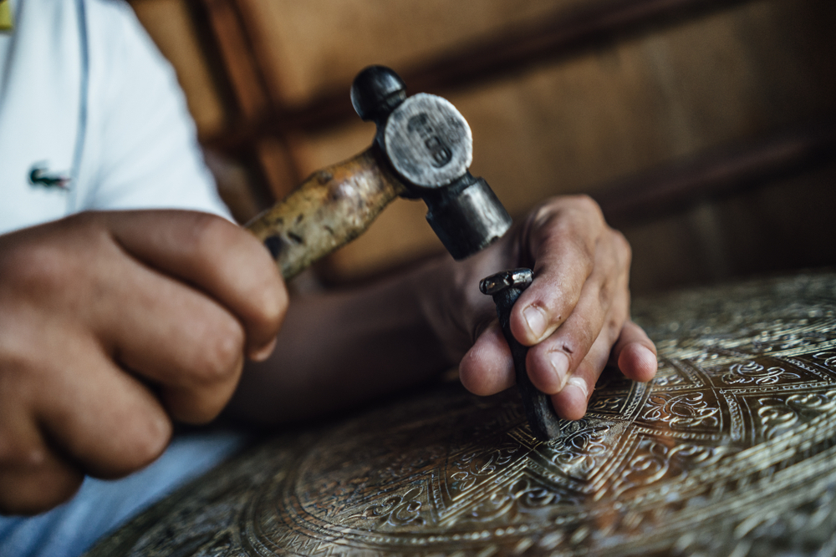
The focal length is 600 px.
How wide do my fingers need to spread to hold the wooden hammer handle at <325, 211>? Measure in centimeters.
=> 3.2 cm
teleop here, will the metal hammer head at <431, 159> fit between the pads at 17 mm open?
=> no
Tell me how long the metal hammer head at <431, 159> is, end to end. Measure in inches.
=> 3.6 in
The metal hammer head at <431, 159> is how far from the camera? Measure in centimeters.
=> 25.8 cm
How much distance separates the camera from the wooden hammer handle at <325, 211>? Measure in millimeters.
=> 261 mm
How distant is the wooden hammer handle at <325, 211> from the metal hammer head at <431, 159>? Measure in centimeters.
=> 5.1 cm
